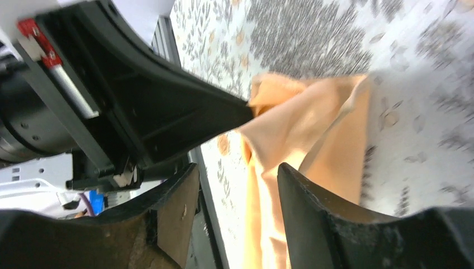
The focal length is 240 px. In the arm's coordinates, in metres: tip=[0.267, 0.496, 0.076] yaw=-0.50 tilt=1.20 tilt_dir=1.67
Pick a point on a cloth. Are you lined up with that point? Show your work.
Cloth: at (305, 131)
Going straight down, the gripper lands at: (260, 165)
Offset right in the image ≈ 0.018 m
Offset up in the image ≈ 0.022 m
Image right, in the arm's axes = (cos(yaw), sin(yaw)) = (cos(-0.50), sin(-0.50)) = (0.878, -0.479)
Image up, in the arm's axes = (-sin(yaw), cos(yaw)) = (0.479, 0.878)
Move = offset right × image right + offset up × image up = 0.018 × (0.878, -0.479) + 0.022 × (0.479, 0.878) = (0.026, 0.011) m
New position = tip + move = (0.267, 0.496) + (0.026, 0.011) = (0.293, 0.507) m
Distance to move = √(0.026² + 0.011²) = 0.028 m
Lined up (within 0.02 m)? 0.028 ≥ 0.02, so no
